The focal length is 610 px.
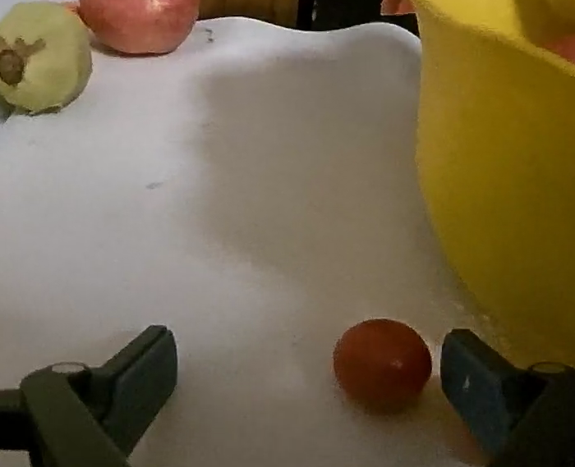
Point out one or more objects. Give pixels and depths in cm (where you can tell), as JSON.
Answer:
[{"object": "green fruit", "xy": [38, 59], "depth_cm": 24.2}, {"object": "yellow bowl", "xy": [551, 215]}, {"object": "cherry tomato", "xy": [380, 364], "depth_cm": 15.1}, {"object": "white worktop", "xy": [108, 248], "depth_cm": 20.2}]

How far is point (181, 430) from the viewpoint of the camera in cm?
15.1

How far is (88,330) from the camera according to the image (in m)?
0.173

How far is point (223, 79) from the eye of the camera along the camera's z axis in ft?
1.004

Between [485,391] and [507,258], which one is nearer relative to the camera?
[485,391]

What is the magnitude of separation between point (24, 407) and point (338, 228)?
14.7cm

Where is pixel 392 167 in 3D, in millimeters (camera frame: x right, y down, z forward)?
(44, -27, 253)

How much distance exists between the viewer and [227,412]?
0.517 ft

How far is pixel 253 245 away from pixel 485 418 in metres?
0.114

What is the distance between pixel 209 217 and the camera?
0.221m

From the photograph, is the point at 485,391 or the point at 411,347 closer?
the point at 485,391

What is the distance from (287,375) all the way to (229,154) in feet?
0.374

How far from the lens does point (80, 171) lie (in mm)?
235

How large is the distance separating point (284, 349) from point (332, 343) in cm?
1.4

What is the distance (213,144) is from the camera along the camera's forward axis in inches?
10.15

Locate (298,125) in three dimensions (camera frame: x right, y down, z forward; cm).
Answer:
(0.5, -4.9, 27.4)

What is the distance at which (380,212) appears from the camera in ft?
0.754

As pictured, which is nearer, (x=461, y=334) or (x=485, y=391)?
(x=485, y=391)
